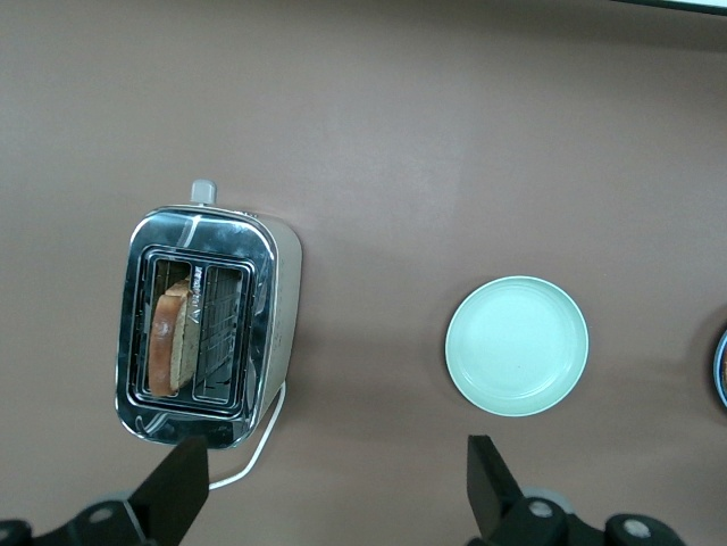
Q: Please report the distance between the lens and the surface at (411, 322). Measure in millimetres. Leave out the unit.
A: 627
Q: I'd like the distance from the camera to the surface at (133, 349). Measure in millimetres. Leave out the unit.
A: 444
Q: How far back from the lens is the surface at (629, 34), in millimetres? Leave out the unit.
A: 590
